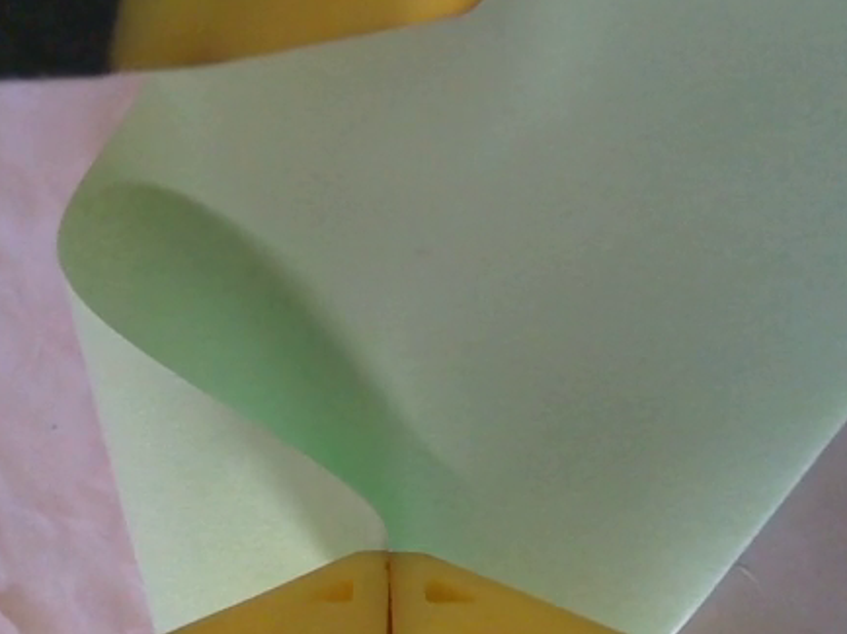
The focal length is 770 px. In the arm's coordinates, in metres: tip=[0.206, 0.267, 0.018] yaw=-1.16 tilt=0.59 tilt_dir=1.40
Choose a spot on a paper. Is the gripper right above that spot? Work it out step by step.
Paper: at (561, 264)
Where the gripper would land: (422, 562)
Gap right in the picture ≈ 0.018 m
Gap up in the picture ≈ 0.040 m
Picture right, in the arm's axes = (cos(yaw), sin(yaw)) = (cos(-1.16), sin(-1.16)) = (0.399, -0.917)
Picture up, in the arm's axes = (-sin(yaw), cos(yaw)) = (0.917, 0.399)
Move = gap right × picture right + gap up × picture up = 0.018 × (0.399, -0.917) + 0.040 × (0.917, 0.399) = (0.044, -0.001) m
Goal = tip + move = (0.206, 0.267) + (0.044, -0.001) = (0.250, 0.266) m
Distance to move = √(0.044² + (-0.001)²) = 0.044 m
Lined up (within 0.02 m)? 0.044 ≥ 0.02, so no
